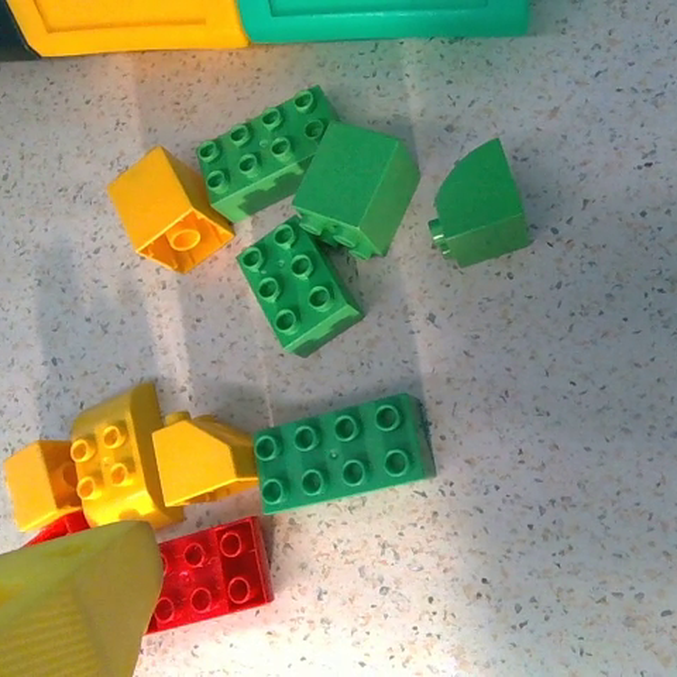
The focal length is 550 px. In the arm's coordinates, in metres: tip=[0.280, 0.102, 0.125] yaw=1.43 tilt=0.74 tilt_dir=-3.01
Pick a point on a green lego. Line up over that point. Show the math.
Green lego: at (367, 447)
Where the gripper would land: (496, 513)
Offset right in the image ~ -0.043 m
Offset up in the image ~ 0.023 m
Image right, in the arm's axes = (cos(yaw), sin(yaw)) = (cos(1.43), sin(1.43)) = (0.140, 0.990)
Image up, in the arm's axes = (-sin(yaw), cos(yaw)) = (-0.990, 0.140)
Move = offset right * image right + offset up * image up = -0.043 * (0.140, 0.990) + 0.023 * (-0.990, 0.140) = (-0.029, -0.039) m
Target = tip + move = (0.280, 0.102) + (-0.029, -0.039) = (0.251, 0.063) m
Distance to move = sqrt((-0.029)**2 + (-0.039)**2) = 0.049 m
Lined up before the move (within 0.02 m)? 0.049 >= 0.02, so no
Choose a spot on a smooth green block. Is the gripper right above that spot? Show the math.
Smooth green block: at (354, 196)
Where the gripper would land: (496, 513)
Offset right in the image ~ -0.043 m
Offset up in the image ~ 0.115 m
Image right, in the arm's axes = (cos(yaw), sin(yaw)) = (cos(1.43), sin(1.43)) = (0.140, 0.990)
Image up, in the arm's axes = (-sin(yaw), cos(yaw)) = (-0.990, 0.140)
Move = offset right * image right + offset up * image up = -0.043 * (0.140, 0.990) + 0.115 * (-0.990, 0.140) = (-0.120, -0.026) m
Target = tip + move = (0.280, 0.102) + (-0.120, -0.026) = (0.160, 0.076) m
Distance to move = sqrt((-0.120)**2 + (-0.026)**2) = 0.123 m
Lined up (within 0.02 m)? 0.123 >= 0.02, so no
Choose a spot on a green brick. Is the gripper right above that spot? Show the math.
Green brick: at (306, 303)
Where the gripper would land: (496, 513)
Offset right in the image ~ -0.067 m
Offset up in the image ~ 0.079 m
Image right, in the arm's axes = (cos(yaw), sin(yaw)) = (cos(1.43), sin(1.43)) = (0.140, 0.990)
Image up, in the arm's axes = (-sin(yaw), cos(yaw)) = (-0.990, 0.140)
Move = offset right * image right + offset up * image up = -0.067 * (0.140, 0.990) + 0.079 * (-0.990, 0.140) = (-0.088, -0.055) m
Target = tip + move = (0.280, 0.102) + (-0.088, -0.055) = (0.192, 0.047) m
Distance to move = sqrt((-0.088)**2 + (-0.055)**2) = 0.104 m
Lined up (within 0.02 m)? 0.104 >= 0.02, so no
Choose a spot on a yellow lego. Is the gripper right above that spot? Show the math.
Yellow lego: at (172, 224)
Where the gripper would land: (496, 513)
Offset right in the image ~ -0.123 m
Offset up in the image ~ 0.116 m
Image right, in the arm's axes = (cos(yaw), sin(yaw)) = (cos(1.43), sin(1.43)) = (0.140, 0.990)
Image up, in the arm's axes = (-sin(yaw), cos(yaw)) = (-0.990, 0.140)
Move = offset right * image right + offset up * image up = -0.123 * (0.140, 0.990) + 0.116 * (-0.990, 0.140) = (-0.132, -0.106) m
Target = tip + move = (0.280, 0.102) + (-0.132, -0.106) = (0.148, -0.004) m
Distance to move = sqrt((-0.132)**2 + (-0.106)**2) = 0.169 m
Lined up (within 0.02 m)? 0.169 >= 0.02, so no
